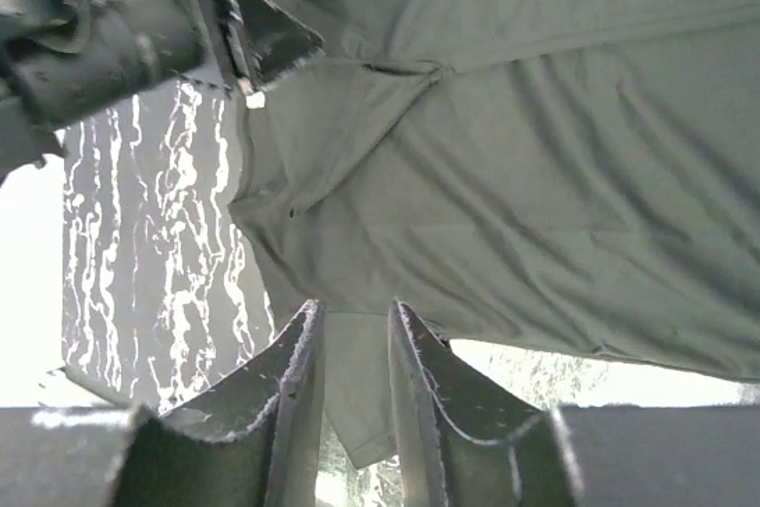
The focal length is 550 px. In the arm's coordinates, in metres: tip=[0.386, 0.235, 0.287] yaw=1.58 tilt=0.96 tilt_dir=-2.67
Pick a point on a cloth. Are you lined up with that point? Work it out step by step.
Cloth: pixel (537, 146)
Spot straight below the gripper: (570, 251)
Error right in the image ≈ -0.021 m
Error up in the image ≈ 0.073 m
Image right, in the arm's axes = (cos(yaw), sin(yaw)) = (cos(1.58), sin(1.58)) = (-0.009, 1.000)
Image up, in the arm's axes = (-sin(yaw), cos(yaw)) = (-1.000, -0.009)
Move = error right × image right + error up × image up = -0.021 × (-0.009, 1.000) + 0.073 × (-1.000, -0.009) = (-0.073, -0.022) m
New position = tip + move = (0.386, 0.235) + (-0.073, -0.022) = (0.313, 0.213) m
Length of the move = √((-0.073)² + (-0.022)²) = 0.076 m
Lined up (within 0.02 m)? 0.076 ≥ 0.02, so no
